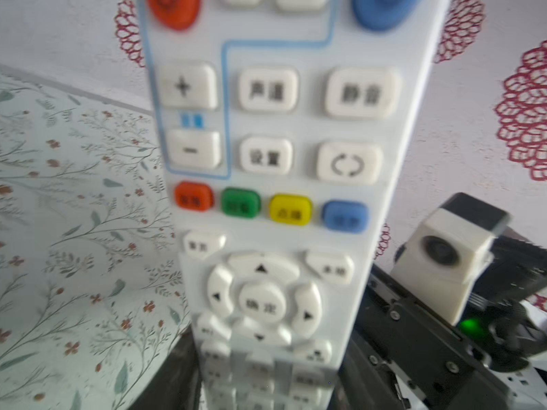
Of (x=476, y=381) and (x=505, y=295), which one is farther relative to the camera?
(x=505, y=295)

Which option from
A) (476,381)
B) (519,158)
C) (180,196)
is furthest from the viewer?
(519,158)

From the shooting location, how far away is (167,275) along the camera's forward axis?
38.0 centimetres

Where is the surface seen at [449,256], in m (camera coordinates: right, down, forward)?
(0.107, 0.029, 0.144)

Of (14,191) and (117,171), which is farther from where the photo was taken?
(117,171)

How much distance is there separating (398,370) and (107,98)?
0.696 m

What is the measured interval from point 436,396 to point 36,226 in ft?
1.473

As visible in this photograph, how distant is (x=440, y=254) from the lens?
0.484 ft

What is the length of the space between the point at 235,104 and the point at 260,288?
0.140 feet

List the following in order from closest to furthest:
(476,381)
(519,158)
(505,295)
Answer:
(476,381) < (505,295) < (519,158)

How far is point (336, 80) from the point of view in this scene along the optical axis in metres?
0.044

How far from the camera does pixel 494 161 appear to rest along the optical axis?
575 mm

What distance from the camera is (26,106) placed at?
364mm

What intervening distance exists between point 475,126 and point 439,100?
4.20 inches

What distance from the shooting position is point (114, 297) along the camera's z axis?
0.309 meters

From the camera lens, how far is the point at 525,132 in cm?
54.3

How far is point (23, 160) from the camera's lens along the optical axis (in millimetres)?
319

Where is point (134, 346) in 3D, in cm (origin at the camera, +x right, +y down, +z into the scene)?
(-18.2, 17.4, 29.7)

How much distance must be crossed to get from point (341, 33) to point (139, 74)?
0.657 m

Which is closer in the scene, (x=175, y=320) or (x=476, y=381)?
(x=476, y=381)

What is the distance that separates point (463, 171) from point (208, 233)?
0.750m

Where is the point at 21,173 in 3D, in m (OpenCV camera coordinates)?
(-0.353, -0.042, 0.309)

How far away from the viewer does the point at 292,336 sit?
6.8 centimetres
